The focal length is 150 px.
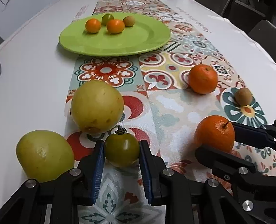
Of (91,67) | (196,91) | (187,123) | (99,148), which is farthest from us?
(91,67)

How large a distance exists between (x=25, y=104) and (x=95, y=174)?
0.153 m

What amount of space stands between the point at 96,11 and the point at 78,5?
0.584 feet

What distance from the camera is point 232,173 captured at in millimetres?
82

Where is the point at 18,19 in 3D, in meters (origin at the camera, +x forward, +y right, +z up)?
(0.766, -0.974, 0.775)

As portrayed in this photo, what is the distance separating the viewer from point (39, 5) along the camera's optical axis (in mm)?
1035

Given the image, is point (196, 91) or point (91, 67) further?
point (91, 67)

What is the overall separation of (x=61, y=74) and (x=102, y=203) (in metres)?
0.180

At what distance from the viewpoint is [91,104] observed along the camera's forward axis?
11.3cm

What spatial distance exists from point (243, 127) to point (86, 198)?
14.1 centimetres

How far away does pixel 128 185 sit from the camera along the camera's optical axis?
117 mm

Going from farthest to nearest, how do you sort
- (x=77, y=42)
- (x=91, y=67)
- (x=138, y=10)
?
(x=138, y=10)
(x=77, y=42)
(x=91, y=67)

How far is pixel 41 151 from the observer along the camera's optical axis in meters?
0.083

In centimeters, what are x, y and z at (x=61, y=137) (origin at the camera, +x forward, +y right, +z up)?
(10.3, -5.8, -2.0)

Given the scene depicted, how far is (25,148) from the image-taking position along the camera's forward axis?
7.9 cm

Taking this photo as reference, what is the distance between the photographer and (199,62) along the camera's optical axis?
9.35 inches

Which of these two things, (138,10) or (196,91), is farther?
(138,10)

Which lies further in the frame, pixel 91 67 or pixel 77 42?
pixel 77 42

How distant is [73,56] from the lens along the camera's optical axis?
22.5 centimetres

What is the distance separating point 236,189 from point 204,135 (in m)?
0.056

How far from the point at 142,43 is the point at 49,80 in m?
0.165

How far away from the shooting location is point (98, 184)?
8.1 cm

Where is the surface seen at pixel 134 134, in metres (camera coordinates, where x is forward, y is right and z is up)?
(0.147, -0.003, -0.023)
